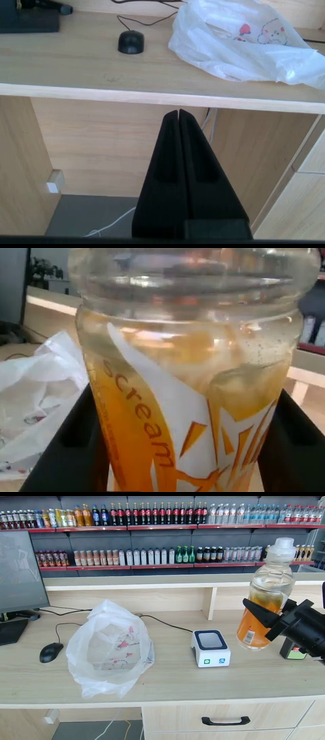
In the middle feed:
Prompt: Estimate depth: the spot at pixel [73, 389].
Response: Roughly 51.2 centimetres from the viewpoint.

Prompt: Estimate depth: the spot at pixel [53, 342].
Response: Roughly 47.7 centimetres from the viewpoint.

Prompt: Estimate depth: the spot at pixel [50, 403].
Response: Roughly 50.8 centimetres from the viewpoint.

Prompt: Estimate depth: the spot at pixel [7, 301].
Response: Roughly 66.1 centimetres from the viewpoint.

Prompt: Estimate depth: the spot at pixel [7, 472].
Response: Roughly 30.2 centimetres from the viewpoint.

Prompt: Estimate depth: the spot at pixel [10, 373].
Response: Roughly 49.0 centimetres from the viewpoint.

